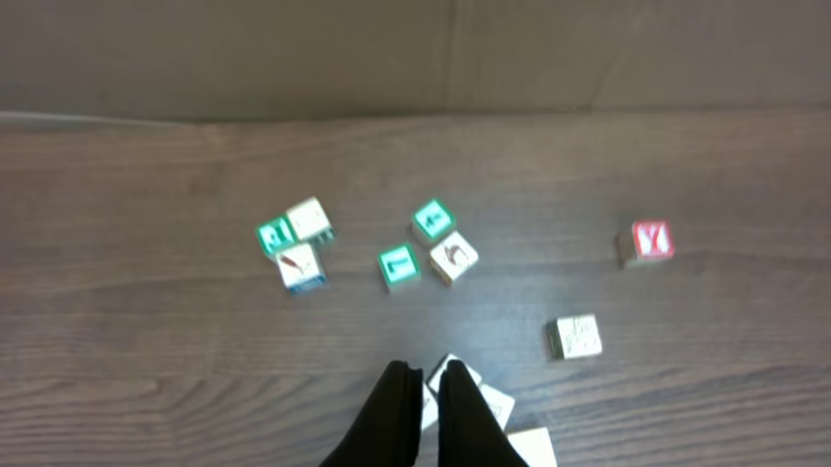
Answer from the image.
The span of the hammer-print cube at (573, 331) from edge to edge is 3.7 centimeters.
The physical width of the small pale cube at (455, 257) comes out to 3.6 centimeters.
